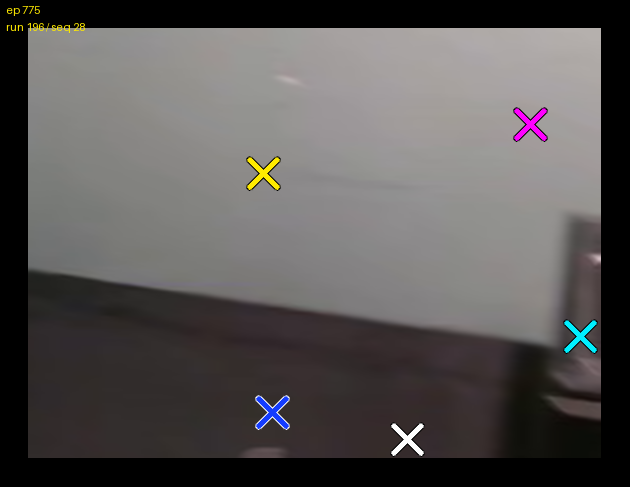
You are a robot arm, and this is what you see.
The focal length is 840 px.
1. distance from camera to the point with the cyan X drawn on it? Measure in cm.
30.4 centimeters
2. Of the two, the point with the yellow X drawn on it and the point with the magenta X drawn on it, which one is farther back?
the point with the yellow X drawn on it
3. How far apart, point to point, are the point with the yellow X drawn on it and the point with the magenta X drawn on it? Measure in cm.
24.4 centimeters
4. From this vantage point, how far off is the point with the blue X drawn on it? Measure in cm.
41.6 centimeters
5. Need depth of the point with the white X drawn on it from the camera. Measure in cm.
39.7 centimeters
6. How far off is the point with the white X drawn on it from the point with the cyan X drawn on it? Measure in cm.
12.2 centimeters
